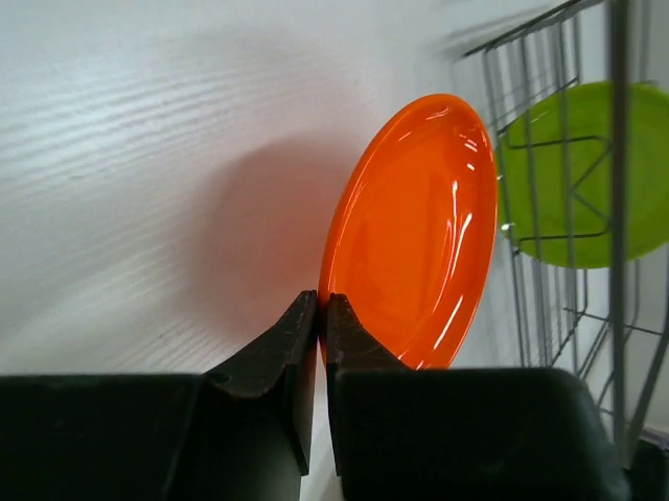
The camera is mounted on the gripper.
[INFO] real distance the point at (x=239, y=57) to the point at (x=140, y=247) (millimetres): 91
[INFO] depth at the point at (x=66, y=244) (millimetres): 139
[INFO] the point at (x=140, y=247) depth (millimetres): 156
[INFO] range to the point at (x=100, y=42) (millimetres): 139
[INFO] the point at (x=125, y=49) depth (millimetres): 144
[INFO] which farther the point at (x=443, y=89) or the point at (x=287, y=115): point at (x=443, y=89)
[INFO] distance camera to the point at (x=239, y=57) (millimetres): 175
